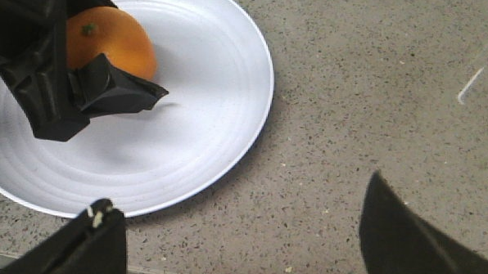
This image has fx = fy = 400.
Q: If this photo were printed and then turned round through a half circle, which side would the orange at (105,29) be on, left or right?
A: right
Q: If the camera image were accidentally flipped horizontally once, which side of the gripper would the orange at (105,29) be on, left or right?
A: right
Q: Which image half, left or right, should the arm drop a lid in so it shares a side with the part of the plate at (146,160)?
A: left
